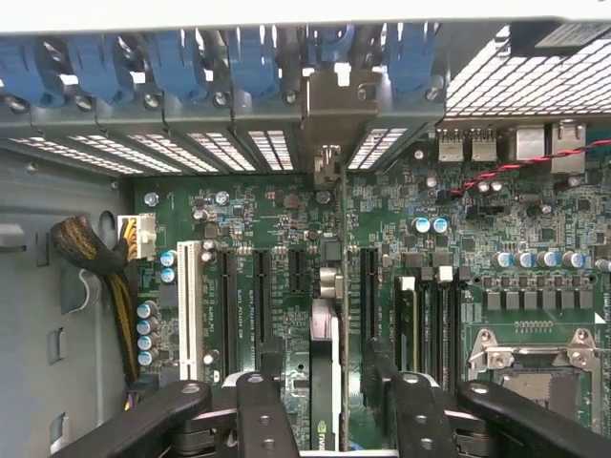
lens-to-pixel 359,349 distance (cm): 21.3
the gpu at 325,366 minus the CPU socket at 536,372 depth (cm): -6.7
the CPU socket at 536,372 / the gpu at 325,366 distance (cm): 14.4
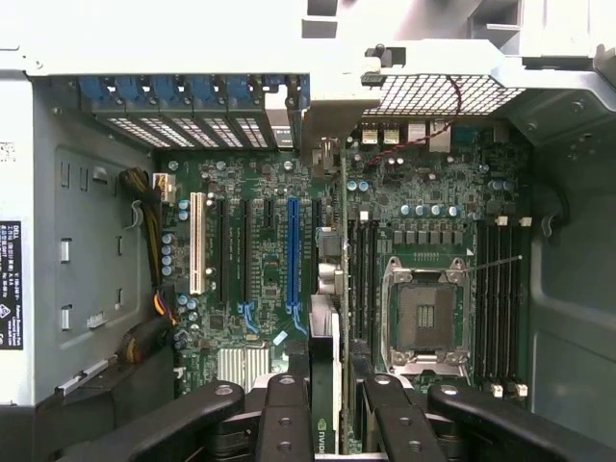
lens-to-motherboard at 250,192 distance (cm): 32.7
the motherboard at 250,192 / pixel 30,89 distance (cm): 17.1
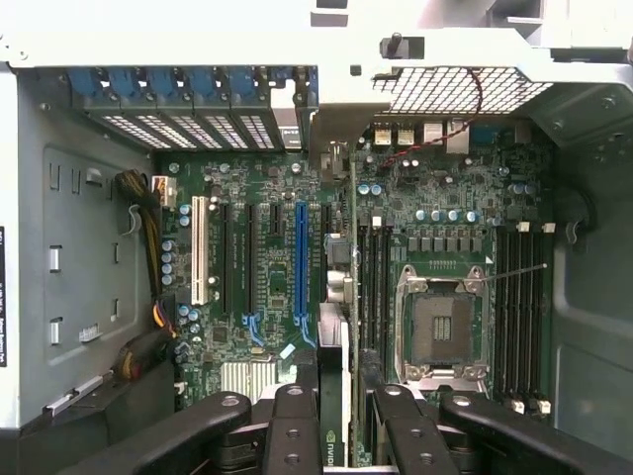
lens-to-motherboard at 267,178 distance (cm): 31.6
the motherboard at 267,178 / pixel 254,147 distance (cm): 2.7
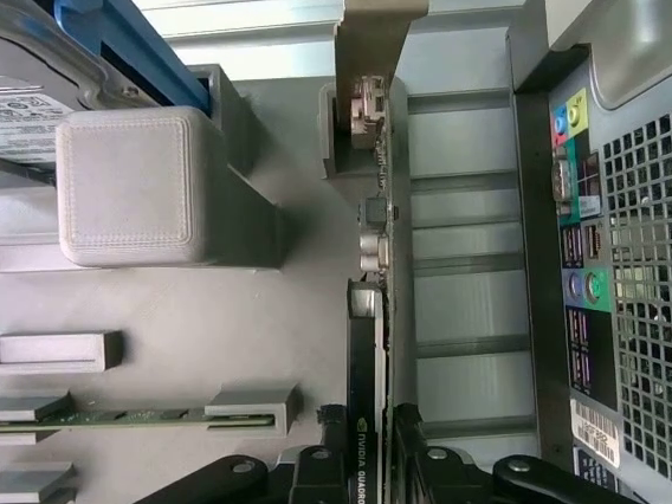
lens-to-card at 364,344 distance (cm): 14.2
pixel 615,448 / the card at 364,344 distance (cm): 11.3
